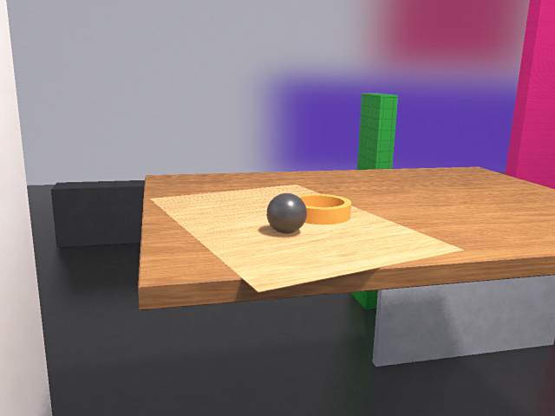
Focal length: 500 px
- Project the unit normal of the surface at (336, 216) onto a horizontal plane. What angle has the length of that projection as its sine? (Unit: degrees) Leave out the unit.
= 90
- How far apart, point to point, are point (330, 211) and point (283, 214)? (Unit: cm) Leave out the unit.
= 10
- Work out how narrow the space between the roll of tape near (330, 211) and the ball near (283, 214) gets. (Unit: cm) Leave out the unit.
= 3
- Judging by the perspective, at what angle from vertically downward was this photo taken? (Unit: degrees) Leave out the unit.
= 75
